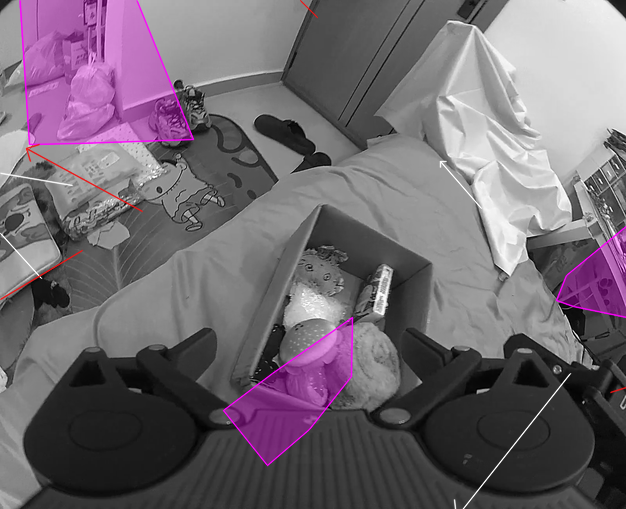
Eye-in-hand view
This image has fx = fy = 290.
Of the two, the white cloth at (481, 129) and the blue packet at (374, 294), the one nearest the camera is the blue packet.
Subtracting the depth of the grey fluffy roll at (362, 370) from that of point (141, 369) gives -15.8 cm.
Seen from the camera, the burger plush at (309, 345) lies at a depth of 24.5 cm.
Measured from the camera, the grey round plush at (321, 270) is 33.3 cm away.
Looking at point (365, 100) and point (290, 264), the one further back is point (365, 100).
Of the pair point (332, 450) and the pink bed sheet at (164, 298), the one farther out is the pink bed sheet at (164, 298).
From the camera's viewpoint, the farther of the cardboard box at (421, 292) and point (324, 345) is the cardboard box at (421, 292).
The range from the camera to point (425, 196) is 51.1 cm.
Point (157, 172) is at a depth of 82.0 cm.
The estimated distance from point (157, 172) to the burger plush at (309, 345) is 83.9 cm.
